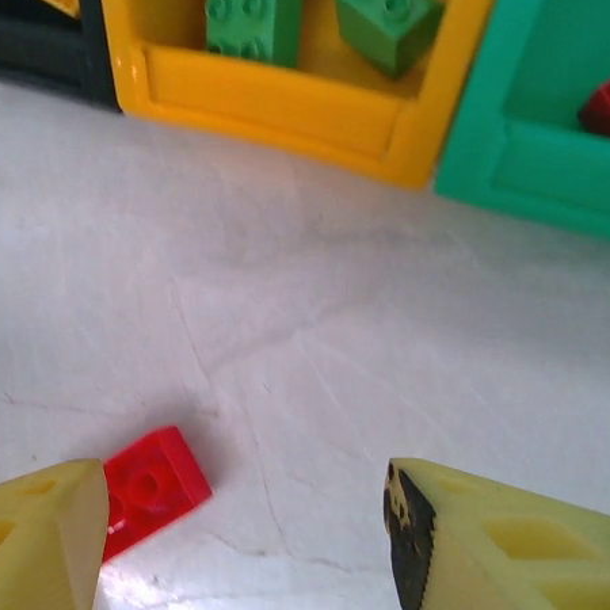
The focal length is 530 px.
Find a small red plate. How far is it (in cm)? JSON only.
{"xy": [157, 485], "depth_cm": 19.1}
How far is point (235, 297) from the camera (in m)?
0.217
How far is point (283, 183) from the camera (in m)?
0.219
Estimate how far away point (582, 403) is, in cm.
17.9
